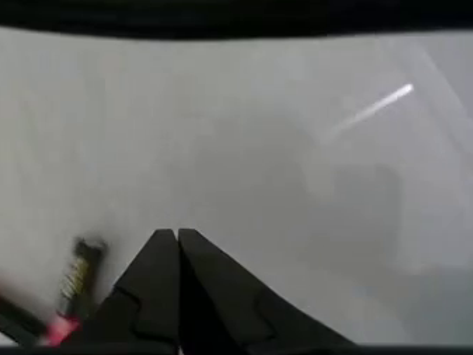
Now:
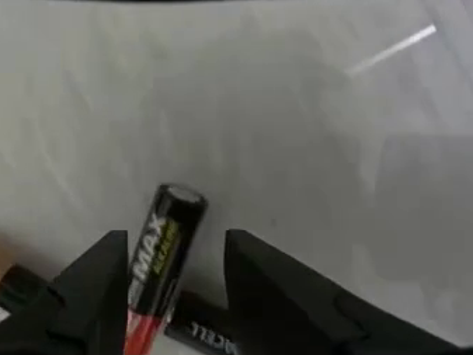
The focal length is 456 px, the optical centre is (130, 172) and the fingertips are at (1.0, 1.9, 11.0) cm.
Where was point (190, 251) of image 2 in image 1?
[98, 278]
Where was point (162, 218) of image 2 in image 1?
[79, 258]
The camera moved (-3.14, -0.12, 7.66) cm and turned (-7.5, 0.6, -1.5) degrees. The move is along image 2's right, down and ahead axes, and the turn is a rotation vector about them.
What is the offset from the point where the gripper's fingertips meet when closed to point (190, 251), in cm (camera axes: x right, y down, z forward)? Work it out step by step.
Same point in image 1: (98, 278)
Lens distortion: small
Without the rotation = (98, 278) rotated by (7.5, -0.6, 1.5) degrees = (92, 216)
Parallax in x = 92 - 190 = -98 px
Pixels from centre = 92 - 130 = -38 px
Depth = (focal length * move right - pixels from centre * move ahead) / parallax = (456 * (-3.14) - (-38) * 7.66) / (-98) = (-1431.84 - (-291.08)) / (-98) = -1140.76 / (-98) = 11.6 cm
Right of the camera = (x - centre x) * depth / focal length = (190 - 130) * 11.6 / 456 = 1.5 cm
Down from the camera = (y - centre y) * depth / focal length = (251 - 172) * 11.6 / 456 = 2.0 cm
From the fingertips = (right, down, depth) - fingertips = (1.5, 2.0, 11.6) - (1.0, 1.9, 11.0) = (0.5, 0.1, 0.6) cm
Would the fingertips close on that exact spot? maybe
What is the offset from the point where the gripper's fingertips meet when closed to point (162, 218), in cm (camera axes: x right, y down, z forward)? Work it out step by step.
Same point in image 1: (79, 258)
Lens distortion: small
Without the rotation = (79, 258) rotated by (7.5, -0.6, 1.5) degrees = (74, 196)
Parallax in x = 74 - 162 = -88 px
Pixels from centre = 74 - 130 = -56 px
Depth = (focal length * move right - pixels from centre * move ahead) / parallax = (456 * (-3.14) - (-56) * 7.66) / (-88) = (-1431.84 - (-428.96)) / (-88) = -1002.88 / (-88) = 11.4 cm
Right of the camera = (x - centre x) * depth / focal length = (162 - 130) * 11.4 / 456 = 0.8 cm
Down from the camera = (y - centre y) * depth / focal length = (218 - 172) * 11.4 / 456 = 1.1 cm
From the fingertips = (right, down, depth) - fingertips = (0.8, 1.1, 11.4) - (1.0, 1.9, 11.0) = (-0.2, -0.8, 0.4) cm
Would the fingertips close on that exact spot? maybe
